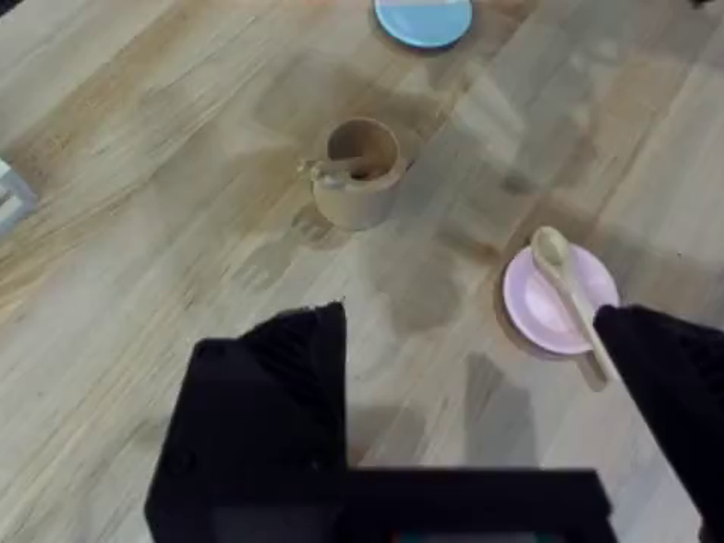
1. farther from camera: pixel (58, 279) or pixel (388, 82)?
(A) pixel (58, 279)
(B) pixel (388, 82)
B
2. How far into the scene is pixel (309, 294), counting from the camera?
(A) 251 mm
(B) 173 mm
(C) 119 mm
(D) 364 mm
D
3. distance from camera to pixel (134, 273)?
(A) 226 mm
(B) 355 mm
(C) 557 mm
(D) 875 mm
B
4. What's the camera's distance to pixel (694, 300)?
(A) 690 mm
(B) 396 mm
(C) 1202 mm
B
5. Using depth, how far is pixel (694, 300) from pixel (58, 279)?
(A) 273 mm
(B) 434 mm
B
